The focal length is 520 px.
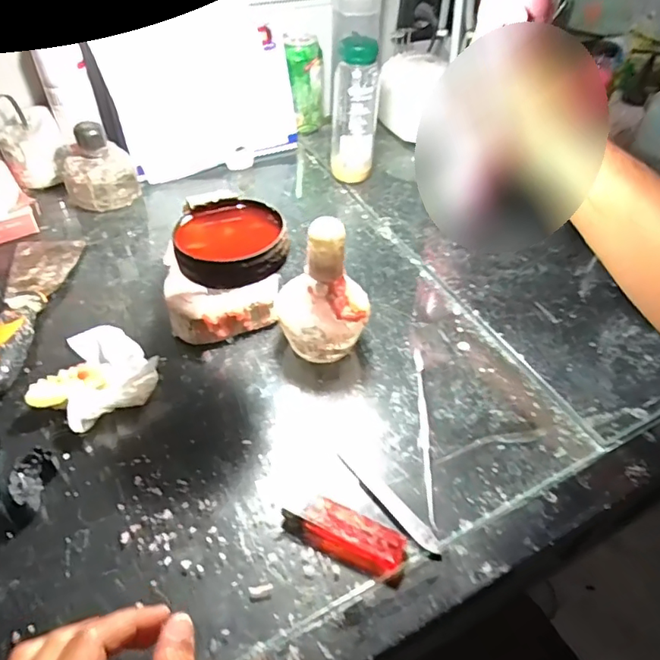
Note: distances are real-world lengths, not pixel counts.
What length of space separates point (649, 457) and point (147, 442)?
377 millimetres

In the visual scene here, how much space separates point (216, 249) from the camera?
33.0 cm

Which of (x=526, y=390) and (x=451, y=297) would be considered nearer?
(x=526, y=390)

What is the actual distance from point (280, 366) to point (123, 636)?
0.754ft

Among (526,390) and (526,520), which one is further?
(526,390)

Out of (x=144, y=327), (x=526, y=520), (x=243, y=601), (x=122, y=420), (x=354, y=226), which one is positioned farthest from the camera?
(x=354, y=226)

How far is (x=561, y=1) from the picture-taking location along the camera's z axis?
2.283 feet

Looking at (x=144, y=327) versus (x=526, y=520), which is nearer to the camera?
(x=526, y=520)

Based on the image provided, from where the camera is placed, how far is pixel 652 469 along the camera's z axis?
38.9cm

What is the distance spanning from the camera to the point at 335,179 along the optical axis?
2.117 ft

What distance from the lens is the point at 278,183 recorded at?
0.648m

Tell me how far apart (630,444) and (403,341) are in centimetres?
19.4

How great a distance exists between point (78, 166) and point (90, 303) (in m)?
0.170

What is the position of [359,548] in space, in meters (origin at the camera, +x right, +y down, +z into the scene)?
(0.019, 0.137, 0.328)

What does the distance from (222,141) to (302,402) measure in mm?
378

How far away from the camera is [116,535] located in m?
0.337

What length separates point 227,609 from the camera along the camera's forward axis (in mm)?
310

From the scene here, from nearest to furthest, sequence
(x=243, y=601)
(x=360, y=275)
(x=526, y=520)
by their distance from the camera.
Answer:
(x=243, y=601) → (x=526, y=520) → (x=360, y=275)

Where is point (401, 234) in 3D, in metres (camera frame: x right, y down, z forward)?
(0.079, -0.106, 0.577)

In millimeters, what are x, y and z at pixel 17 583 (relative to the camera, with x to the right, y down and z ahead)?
(-189, 154, 315)

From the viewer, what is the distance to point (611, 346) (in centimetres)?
47.2

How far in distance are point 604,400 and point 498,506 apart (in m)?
0.143
